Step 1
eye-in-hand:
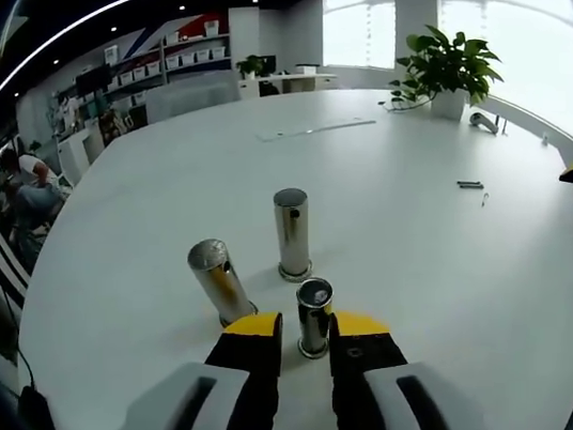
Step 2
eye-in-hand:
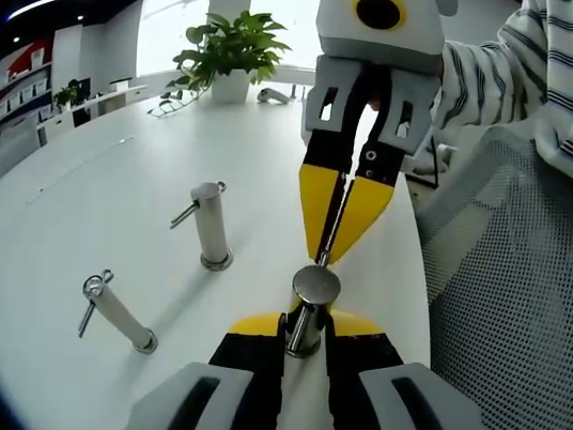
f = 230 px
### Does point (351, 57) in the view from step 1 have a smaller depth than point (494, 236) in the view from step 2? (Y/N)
N.

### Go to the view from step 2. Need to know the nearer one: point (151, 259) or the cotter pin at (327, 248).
The cotter pin at (327, 248).

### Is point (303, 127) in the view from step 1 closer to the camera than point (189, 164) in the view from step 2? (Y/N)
N.

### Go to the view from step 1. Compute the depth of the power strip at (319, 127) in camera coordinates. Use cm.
45 cm.

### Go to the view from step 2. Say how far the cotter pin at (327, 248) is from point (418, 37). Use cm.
12 cm.

